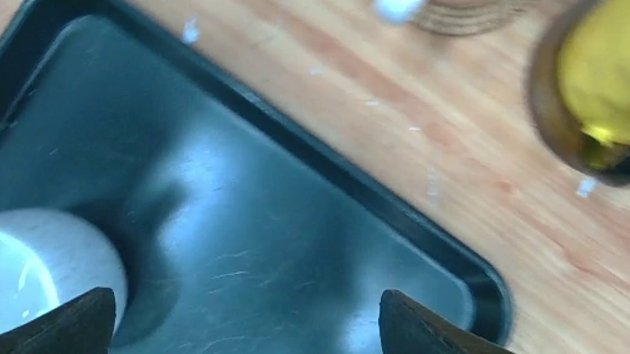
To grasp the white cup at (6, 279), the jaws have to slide left.
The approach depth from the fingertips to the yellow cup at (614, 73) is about 0.116 meters.
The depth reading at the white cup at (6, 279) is 0.271 meters.
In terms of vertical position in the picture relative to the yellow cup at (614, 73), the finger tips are further down.
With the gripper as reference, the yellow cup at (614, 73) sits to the right.
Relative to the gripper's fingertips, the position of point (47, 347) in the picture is lower.
